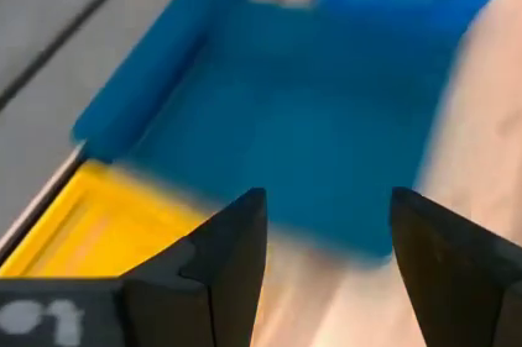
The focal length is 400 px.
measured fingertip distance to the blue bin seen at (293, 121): 0.238 m
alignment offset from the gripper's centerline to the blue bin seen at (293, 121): left: 0.013 m and down: 0.051 m
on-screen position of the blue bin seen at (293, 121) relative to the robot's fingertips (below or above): above
